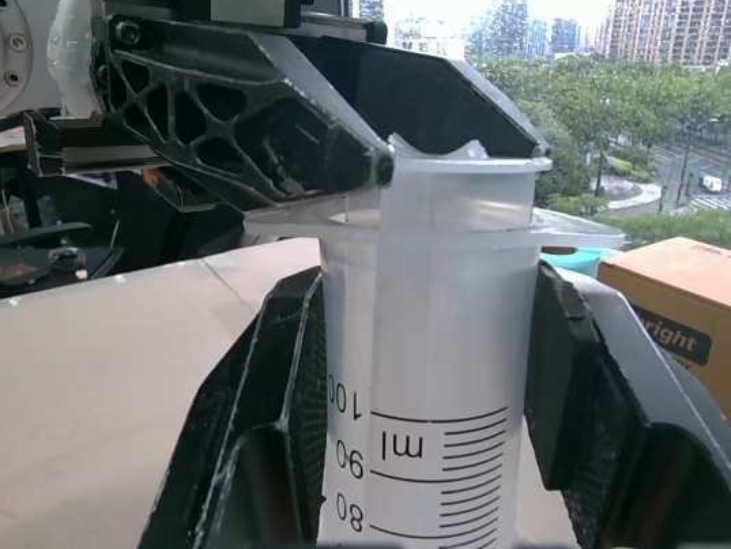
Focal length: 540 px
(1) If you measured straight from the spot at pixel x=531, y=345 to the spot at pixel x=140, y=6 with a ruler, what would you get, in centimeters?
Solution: 10.2 cm
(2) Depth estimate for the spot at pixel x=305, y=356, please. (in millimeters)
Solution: 76 mm
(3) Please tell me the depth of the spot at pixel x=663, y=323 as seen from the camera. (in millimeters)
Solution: 321 mm
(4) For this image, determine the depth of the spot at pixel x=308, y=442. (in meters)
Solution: 0.073 m
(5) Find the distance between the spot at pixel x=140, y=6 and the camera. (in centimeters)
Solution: 10.9 cm
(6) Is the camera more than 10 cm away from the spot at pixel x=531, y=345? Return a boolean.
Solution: false
